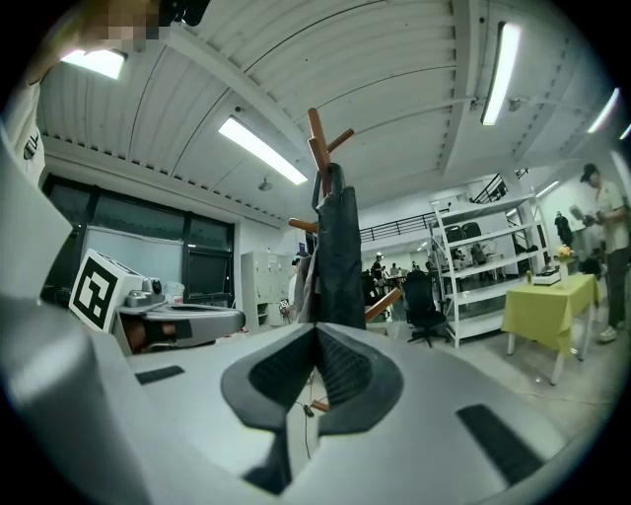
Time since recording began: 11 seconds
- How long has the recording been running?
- 11 seconds
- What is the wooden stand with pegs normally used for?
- Hanging coats and bags
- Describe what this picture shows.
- A fisheye view from a gripper shows a large indoor workspace with a wooden coat rack, white shelves, a table with a yellow-green cloth and a few people in the background.
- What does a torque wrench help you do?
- It helps you tighten a bolt or nut to a set torque.
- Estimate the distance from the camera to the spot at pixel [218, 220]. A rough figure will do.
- Approximately 2.5 meters.
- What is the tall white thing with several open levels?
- It is a metal shelving unit.
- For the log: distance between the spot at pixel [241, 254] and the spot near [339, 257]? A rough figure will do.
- Approximately 2.6 meters.
